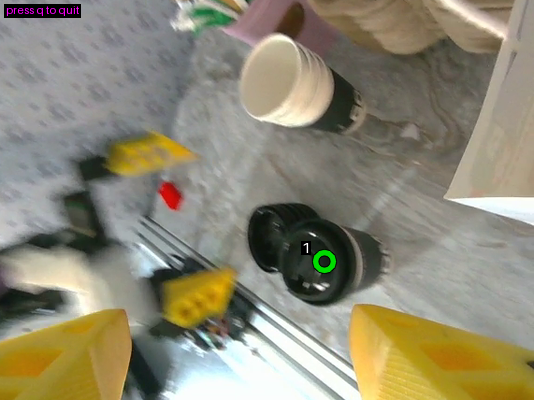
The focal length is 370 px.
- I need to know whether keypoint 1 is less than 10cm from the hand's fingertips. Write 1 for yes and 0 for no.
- 0
